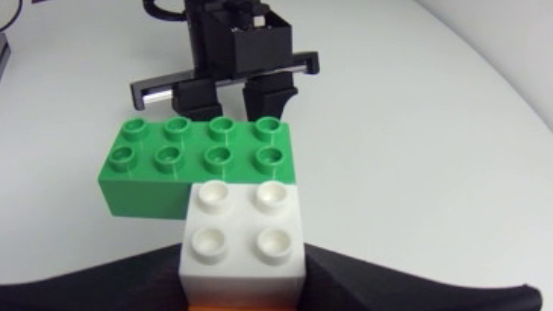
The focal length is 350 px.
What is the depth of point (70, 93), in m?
0.38
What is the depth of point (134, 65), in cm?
42.5
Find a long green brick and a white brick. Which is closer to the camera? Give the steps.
Long green brick: pixel (200, 163), depth ≈ 11.2 cm
White brick: pixel (241, 240), depth ≈ 9.0 cm
Depths: 9.0 < 11.2
Closer to the camera: white brick
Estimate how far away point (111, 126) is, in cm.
35.1
